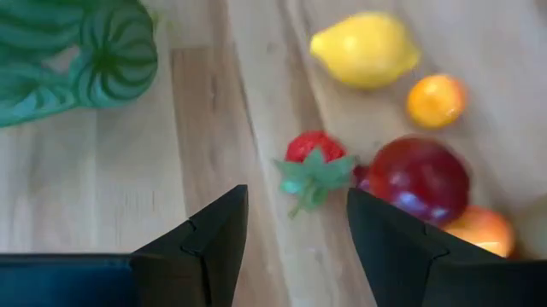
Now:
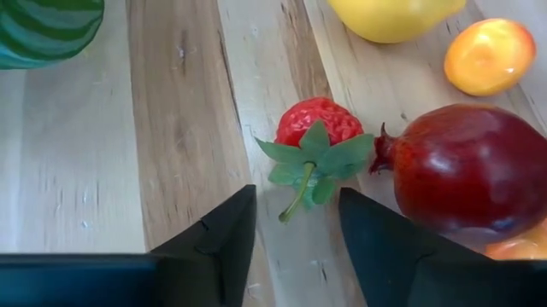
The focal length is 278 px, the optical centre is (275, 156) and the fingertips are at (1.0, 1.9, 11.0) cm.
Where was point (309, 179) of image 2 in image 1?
[310, 187]
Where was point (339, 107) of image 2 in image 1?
[331, 135]
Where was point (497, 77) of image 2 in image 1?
[441, 116]
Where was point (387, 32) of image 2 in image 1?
[364, 84]
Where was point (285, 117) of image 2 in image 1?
[294, 143]
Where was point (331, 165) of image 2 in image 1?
[325, 177]
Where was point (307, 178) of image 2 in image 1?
[308, 187]
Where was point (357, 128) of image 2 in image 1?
[343, 151]
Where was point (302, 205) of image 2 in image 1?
[305, 206]
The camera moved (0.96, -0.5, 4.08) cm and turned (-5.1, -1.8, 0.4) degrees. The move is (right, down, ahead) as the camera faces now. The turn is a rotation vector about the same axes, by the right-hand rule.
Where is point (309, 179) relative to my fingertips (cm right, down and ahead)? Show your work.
Match in image 1: (310, 187)
Lens distortion: small
Without the rotation = (310, 187) rotated by (5.1, 1.8, -0.4) degrees = (319, 162)
Parallax in y = 162 - 179 = -17 px
Pixels from centre = 162 - 156 = 6 px
Depth = (focal length · move down - pixels from centre · move ahead) / parallax = (278 · (-0.5) - 6 · 4.08) / (-17) = (-139 - 24.48) / (-17) = -163.48 / (-17) = 9.6 cm
Right of the camera = (x - centre x) · depth / focal length = (309 - 275) · 9.6 / 278 = 1.2 cm
Down from the camera = (y - centre y) · depth / focal length = (179 - 156) · 9.6 / 278 = 0.8 cm
Offset = (right, down, depth) - fingertips = (1.2, 0.8, 9.6) - (1.0, 1.9, 11.0) = (0.2, -1.1, -1.4) cm
Would closing now pinch that exact spot? maybe
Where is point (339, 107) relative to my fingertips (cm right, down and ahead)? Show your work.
Match in image 1: (331, 135)
Lens distortion: small
Without the rotation = (331, 135) rotated by (5.1, 1.8, -0.4) degrees = (341, 109)
Parallax in x = 341 - 339 = 2 px, too small to triangulate
Depth by eye ≈ 9.5 cm
Right of the camera = (x - centre x) · depth / focal length = (339 - 275) · 9.5 / 278 = 2.2 cm
Down from the camera = (y - centre y) · depth / focal length = (107 - 156) · 9.5 / 278 = -1.7 cm
Offset = (right, down, depth) - fingertips = (2.2, -1.7, 9.5) - (1.0, 1.9, 11.0) = (1.2, -3.6, -1.5) cm
Would closing now pinch that exact spot? no
